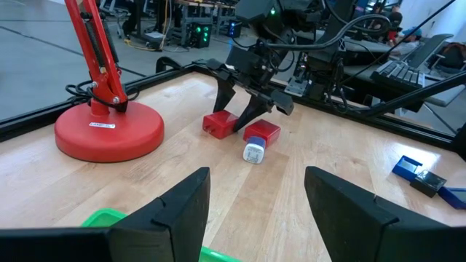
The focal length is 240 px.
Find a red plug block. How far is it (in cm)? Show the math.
Location: (219, 122)
Edge pixels: (204, 116), (232, 130)
Size in the image = sqrt((232 - 204)^2 + (130 - 116)^2) = 31 px
True size: about 5.5 cm
Distance = focal length * true size / size in the image = 240 * 5.5 / 31 = 42.6 cm
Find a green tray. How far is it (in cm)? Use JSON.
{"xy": [107, 215], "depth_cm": 17.4}
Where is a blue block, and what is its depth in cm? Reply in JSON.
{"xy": [405, 169], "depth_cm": 40.7}
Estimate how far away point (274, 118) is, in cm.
52.2
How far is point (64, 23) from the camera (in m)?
4.346
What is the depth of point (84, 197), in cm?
24.9
